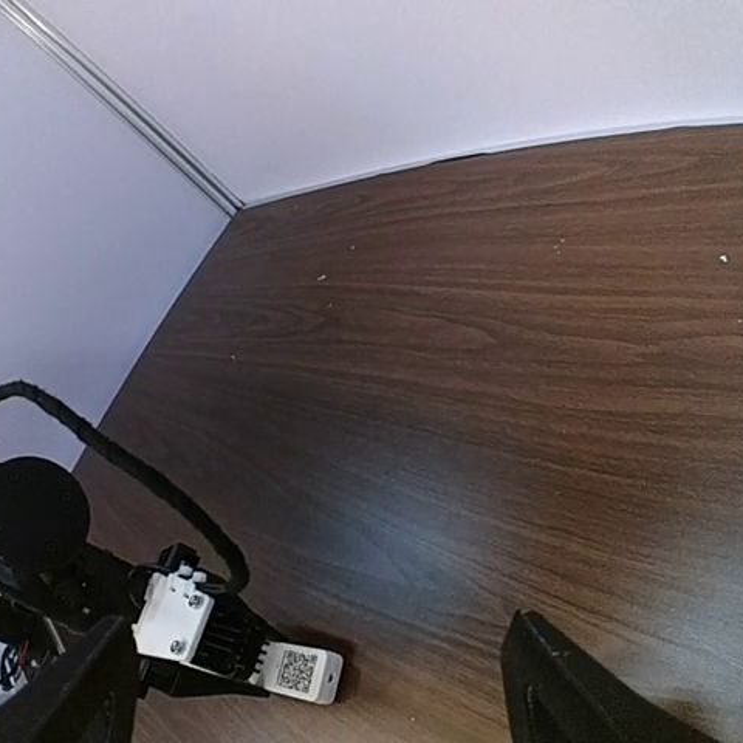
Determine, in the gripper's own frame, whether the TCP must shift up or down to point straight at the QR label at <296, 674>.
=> Down.
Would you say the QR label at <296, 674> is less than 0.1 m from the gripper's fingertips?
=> No.
